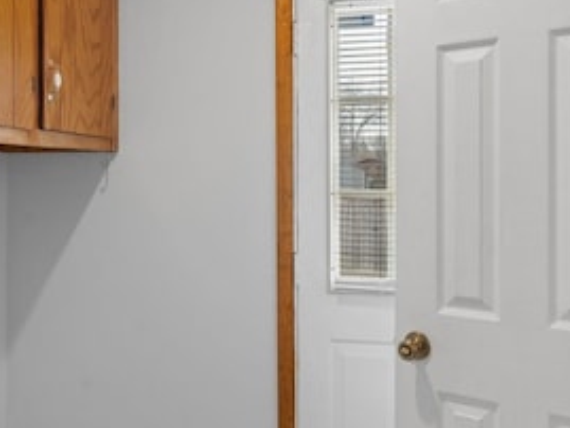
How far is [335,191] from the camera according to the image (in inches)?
94.3

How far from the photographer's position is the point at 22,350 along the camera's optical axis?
2.70 meters

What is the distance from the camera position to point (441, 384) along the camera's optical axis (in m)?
1.66

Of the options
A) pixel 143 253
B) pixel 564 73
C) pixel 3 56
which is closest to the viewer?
pixel 564 73

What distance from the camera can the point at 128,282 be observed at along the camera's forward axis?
2566mm

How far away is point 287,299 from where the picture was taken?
7.84 feet

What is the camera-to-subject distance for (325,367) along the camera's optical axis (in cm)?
242

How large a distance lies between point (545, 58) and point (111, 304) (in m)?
1.71

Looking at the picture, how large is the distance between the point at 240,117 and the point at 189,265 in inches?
20.7

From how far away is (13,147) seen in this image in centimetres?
226

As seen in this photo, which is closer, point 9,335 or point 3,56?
point 3,56

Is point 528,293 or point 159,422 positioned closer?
point 528,293

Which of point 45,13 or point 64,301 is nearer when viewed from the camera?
point 45,13

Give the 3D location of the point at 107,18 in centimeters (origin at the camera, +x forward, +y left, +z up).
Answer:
(247, 59, 66)

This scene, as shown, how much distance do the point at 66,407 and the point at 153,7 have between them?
1429 millimetres

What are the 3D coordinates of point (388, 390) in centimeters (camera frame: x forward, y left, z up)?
(236, -33, -56)

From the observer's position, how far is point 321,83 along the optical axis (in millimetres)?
2369

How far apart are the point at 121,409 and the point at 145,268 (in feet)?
1.65

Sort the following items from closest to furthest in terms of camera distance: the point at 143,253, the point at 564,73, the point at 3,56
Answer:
the point at 564,73, the point at 3,56, the point at 143,253

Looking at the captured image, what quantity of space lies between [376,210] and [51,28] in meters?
1.13

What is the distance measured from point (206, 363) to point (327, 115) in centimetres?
92

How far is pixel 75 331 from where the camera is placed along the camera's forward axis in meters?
2.63

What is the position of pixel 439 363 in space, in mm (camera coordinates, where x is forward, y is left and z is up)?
(1658, -349, -335)
